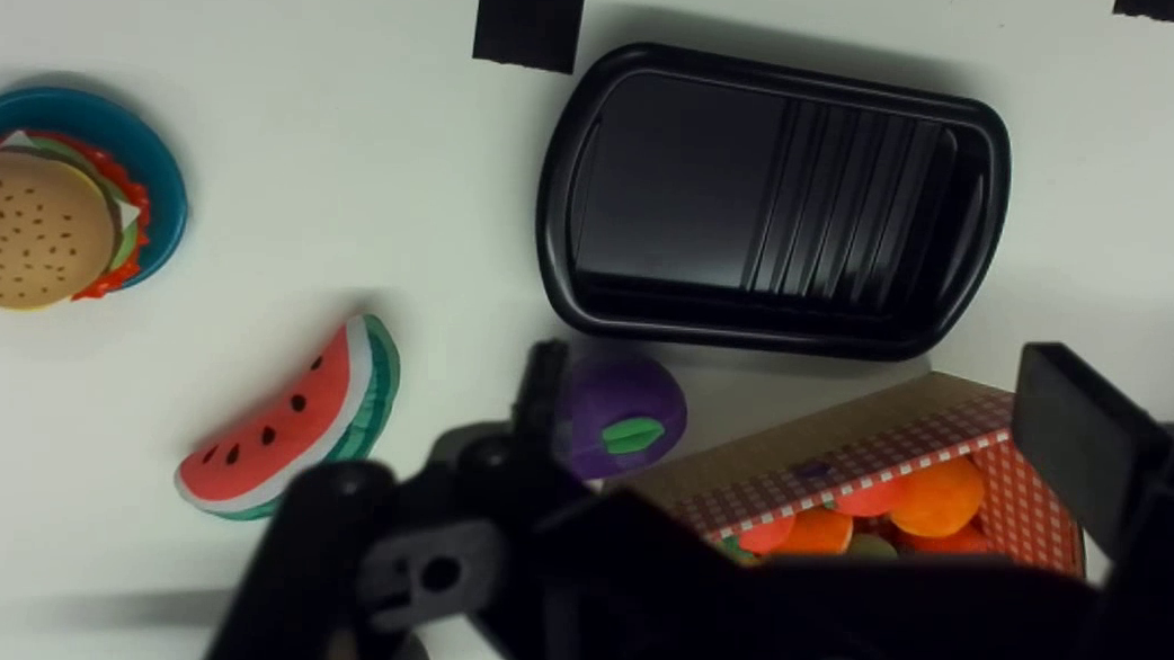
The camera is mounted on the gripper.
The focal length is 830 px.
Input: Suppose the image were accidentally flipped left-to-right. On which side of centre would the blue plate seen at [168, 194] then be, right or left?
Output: right
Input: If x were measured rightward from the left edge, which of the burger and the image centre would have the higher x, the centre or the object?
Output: the centre
